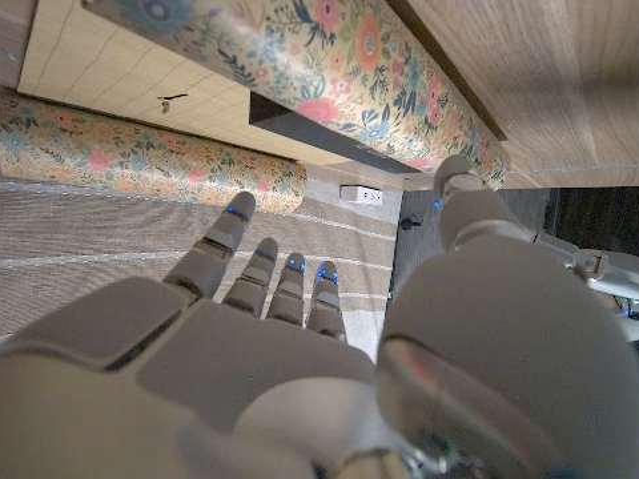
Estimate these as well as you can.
Is it the case that the point at (377, 241) lies farther from the camera than the point at (277, 53)? (yes/no)
yes
I need to know which is nearer the camera, the point at (187, 176) or the point at (64, 366).
the point at (64, 366)
Is the point at (12, 104) at a shallower depth than the point at (352, 297)? (yes/no)
yes
depth from camera for the point at (92, 210)
~53.1 cm
The point at (64, 366) to the point at (187, 176), how far?
~46.2 cm
Distance between the point at (277, 53) and the point at (352, 297) please
~97.9 cm
